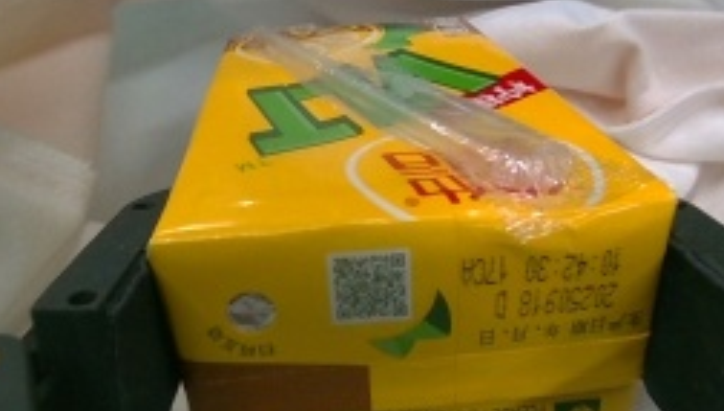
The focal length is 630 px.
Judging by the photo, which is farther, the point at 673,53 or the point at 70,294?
the point at 673,53

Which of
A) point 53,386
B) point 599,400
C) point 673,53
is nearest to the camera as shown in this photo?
point 53,386

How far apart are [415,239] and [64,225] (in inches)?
3.71

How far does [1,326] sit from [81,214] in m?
0.031

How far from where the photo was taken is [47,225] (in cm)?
13.1

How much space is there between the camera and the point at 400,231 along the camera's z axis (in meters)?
0.074

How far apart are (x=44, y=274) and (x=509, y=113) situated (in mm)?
99

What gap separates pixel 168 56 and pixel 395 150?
160mm

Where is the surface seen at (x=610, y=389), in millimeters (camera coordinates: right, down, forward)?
(34, 25, 87)

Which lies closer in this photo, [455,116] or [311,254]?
[311,254]

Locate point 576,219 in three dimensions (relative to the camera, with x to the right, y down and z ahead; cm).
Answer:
(2.6, 0.2, 7.6)

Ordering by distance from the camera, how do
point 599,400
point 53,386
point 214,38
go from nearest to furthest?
1. point 53,386
2. point 599,400
3. point 214,38

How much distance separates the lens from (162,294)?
0.076 m

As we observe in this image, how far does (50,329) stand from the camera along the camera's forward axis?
65mm

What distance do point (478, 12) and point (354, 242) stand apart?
0.520ft

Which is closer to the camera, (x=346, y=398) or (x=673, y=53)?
(x=346, y=398)

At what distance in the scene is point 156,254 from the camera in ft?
0.240

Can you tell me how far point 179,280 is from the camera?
75 millimetres

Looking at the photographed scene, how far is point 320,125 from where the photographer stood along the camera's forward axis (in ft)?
0.319

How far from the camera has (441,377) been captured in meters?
0.083

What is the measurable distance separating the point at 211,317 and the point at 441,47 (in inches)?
3.85

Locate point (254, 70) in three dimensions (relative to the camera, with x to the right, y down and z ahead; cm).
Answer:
(-2.3, -2.9, 13.4)

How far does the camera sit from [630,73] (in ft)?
0.603
